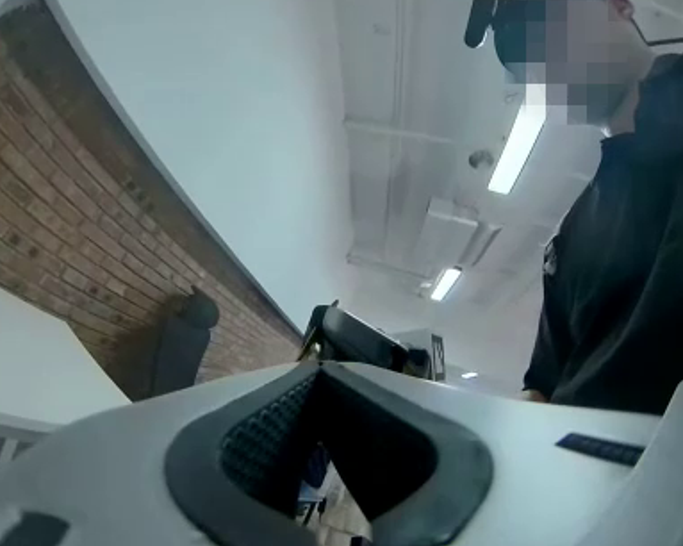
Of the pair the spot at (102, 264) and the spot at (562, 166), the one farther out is the spot at (562, 166).
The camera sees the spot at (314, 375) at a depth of 0.11 meters.
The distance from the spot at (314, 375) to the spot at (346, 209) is 3.45 meters.
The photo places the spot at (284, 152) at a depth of 1.58 meters.
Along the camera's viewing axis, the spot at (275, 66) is 1.17 meters out.
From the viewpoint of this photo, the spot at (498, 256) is 3.38 meters away.
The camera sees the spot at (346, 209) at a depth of 3.44 meters.
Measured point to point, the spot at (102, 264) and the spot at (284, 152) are 1.22 meters apart.
